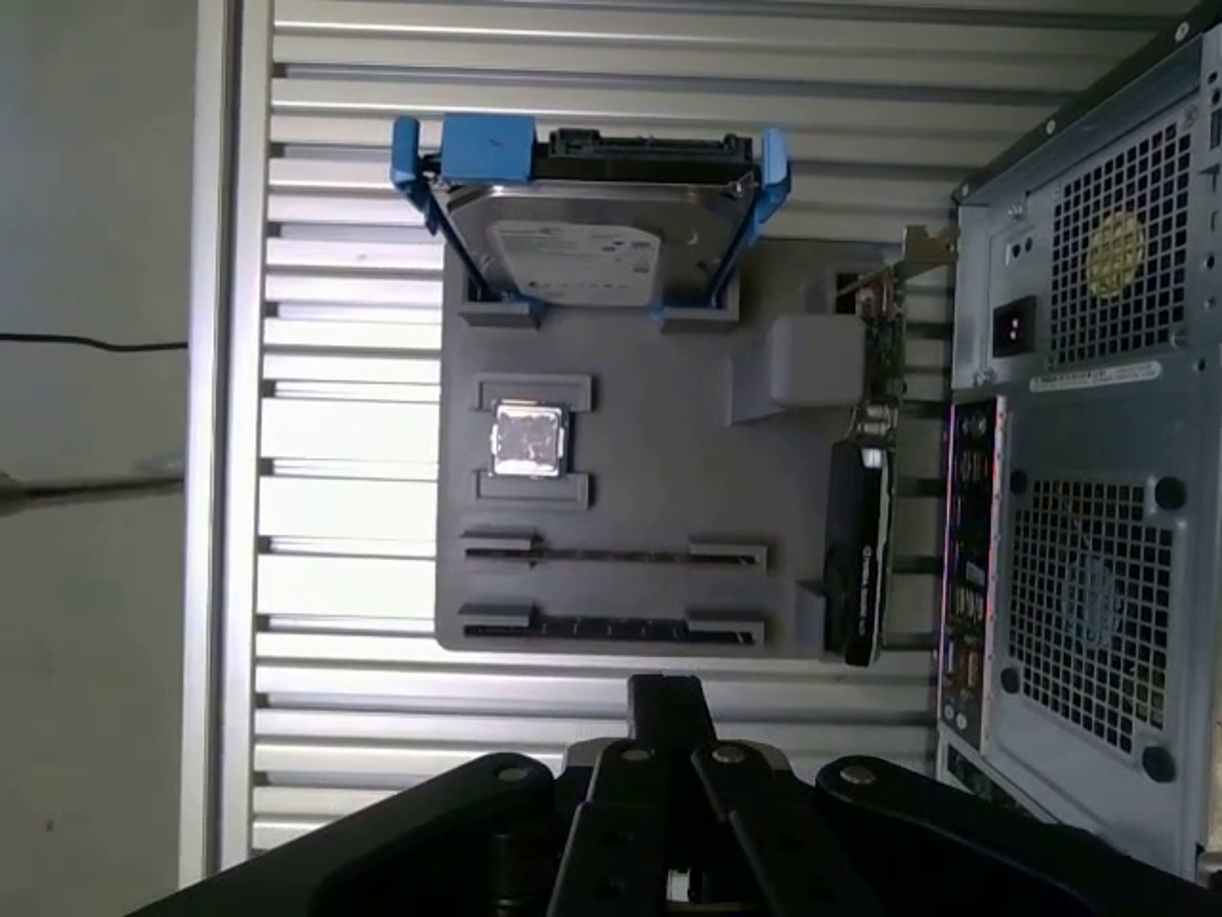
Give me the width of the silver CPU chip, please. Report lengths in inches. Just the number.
1.4
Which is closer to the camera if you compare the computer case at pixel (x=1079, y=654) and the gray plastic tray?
computer case
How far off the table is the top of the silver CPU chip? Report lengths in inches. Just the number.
0.8
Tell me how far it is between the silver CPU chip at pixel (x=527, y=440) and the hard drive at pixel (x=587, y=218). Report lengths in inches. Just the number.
5.4
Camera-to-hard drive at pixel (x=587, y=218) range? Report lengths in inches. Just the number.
9.6
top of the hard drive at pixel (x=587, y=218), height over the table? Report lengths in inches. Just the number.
6.4
